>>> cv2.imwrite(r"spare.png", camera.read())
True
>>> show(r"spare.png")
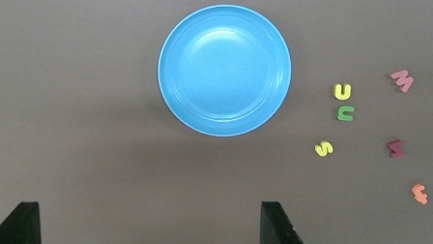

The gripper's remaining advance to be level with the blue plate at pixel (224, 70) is 415 mm.
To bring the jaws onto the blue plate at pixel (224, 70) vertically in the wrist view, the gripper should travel 23 mm up.
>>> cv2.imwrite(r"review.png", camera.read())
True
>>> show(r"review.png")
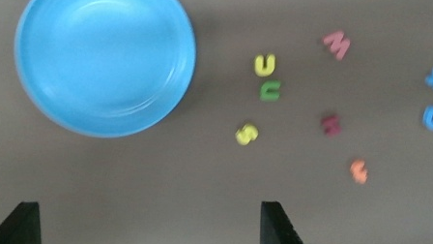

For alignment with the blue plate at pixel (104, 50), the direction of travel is left.
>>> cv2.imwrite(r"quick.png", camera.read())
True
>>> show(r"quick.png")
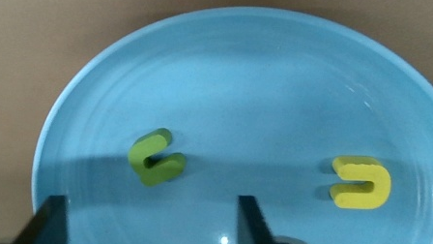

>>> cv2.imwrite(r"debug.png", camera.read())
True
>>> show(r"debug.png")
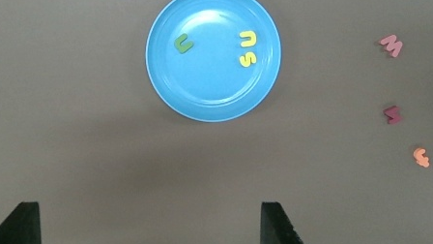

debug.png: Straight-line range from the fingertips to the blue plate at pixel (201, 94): 408 mm.
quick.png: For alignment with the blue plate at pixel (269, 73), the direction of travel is right.
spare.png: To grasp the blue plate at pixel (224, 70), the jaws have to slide right.
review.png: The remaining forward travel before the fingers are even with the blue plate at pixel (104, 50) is 279 mm.
